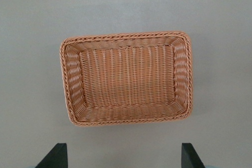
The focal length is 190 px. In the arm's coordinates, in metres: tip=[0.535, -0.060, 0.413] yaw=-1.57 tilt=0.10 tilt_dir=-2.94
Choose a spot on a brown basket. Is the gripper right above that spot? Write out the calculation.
Brown basket: pixel (68, 97)
Where the gripper would land: (130, 69)
Error right in the picture ≈ -0.166 m
Error up in the picture ≈ -0.062 m
Picture right, in the arm's axes = (cos(yaw), sin(yaw)) = (cos(-1.57), sin(-1.57)) = (0.001, -1.000)
Picture up, in the arm's axes = (-sin(yaw), cos(yaw)) = (1.000, 0.001)
Move = error right × picture right + error up × picture up = -0.166 × (0.001, -1.000) + (-0.062) × (1.000, 0.001) = (-0.062, 0.166) m
New position = tip + move = (0.535, -0.060) + (-0.062, 0.166) = (0.473, 0.106) m
Length of the move = √((-0.062)² + 0.166²) = 0.177 m
Lined up (within 0.02 m)? 0.177 ≥ 0.02, so no
